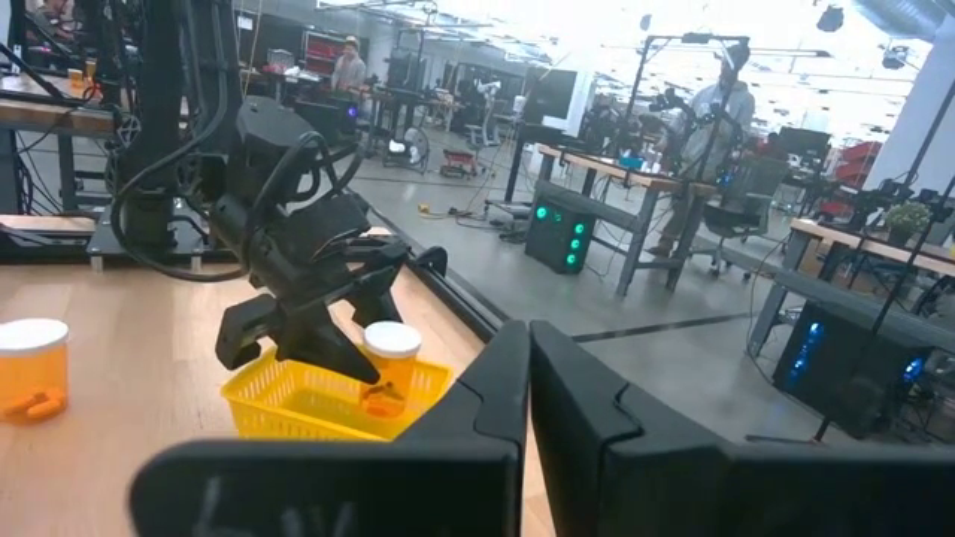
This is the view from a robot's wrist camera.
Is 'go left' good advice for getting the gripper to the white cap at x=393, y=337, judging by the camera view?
yes
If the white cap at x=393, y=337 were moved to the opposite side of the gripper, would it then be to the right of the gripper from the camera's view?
yes
